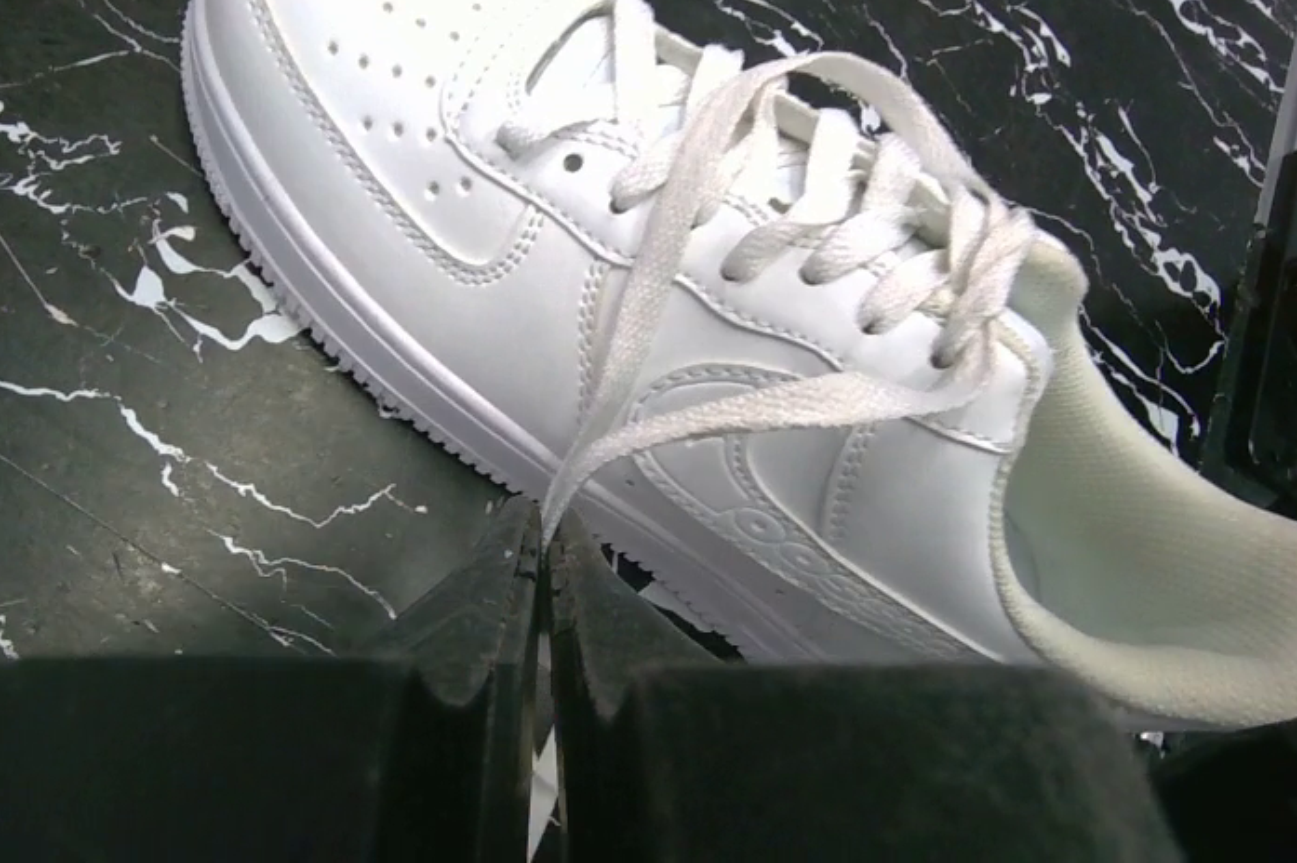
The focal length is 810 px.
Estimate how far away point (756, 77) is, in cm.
15.3
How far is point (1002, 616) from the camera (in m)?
0.15
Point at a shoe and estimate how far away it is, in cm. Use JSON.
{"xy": [704, 304], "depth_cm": 15.4}
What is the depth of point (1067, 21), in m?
0.36
